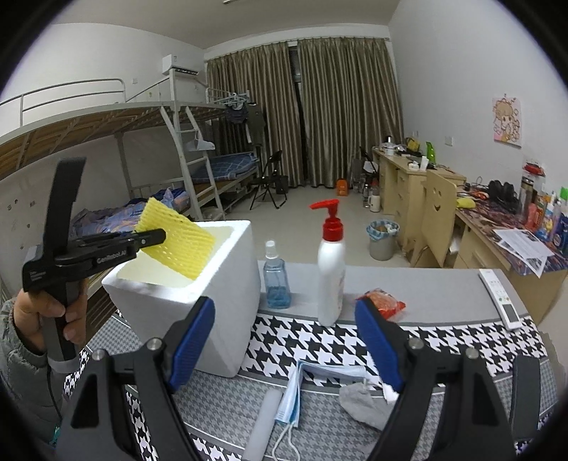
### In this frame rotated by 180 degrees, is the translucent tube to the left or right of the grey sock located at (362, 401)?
right

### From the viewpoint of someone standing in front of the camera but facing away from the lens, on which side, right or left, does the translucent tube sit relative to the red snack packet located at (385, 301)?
left

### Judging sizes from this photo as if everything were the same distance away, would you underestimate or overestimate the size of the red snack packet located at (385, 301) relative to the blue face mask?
underestimate

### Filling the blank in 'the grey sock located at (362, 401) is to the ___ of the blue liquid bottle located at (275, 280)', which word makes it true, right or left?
right

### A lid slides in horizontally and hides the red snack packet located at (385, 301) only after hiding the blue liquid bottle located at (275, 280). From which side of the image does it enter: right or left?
left

